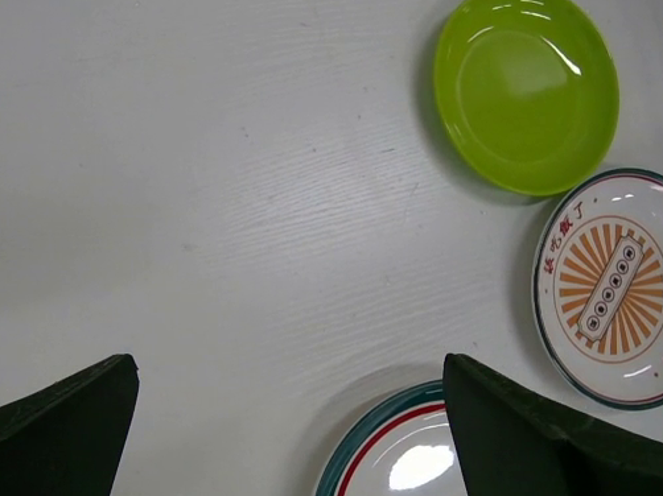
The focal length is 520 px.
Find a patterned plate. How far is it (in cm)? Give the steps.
Position in the image: (629, 261)
Edge pixels: (626, 408), (631, 169)
Apparent size = sqrt((631 - 626)^2 + (408 - 169)^2) = 239 px
Real size ≈ 18.0 cm
Depth = focal length * real size / apparent size = 520 * 18.0 / 239 = 39.2 cm
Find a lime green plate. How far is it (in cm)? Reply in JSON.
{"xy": [527, 87], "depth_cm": 37.4}
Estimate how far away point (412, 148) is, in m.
0.355
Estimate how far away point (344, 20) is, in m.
0.343
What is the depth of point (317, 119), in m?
0.338
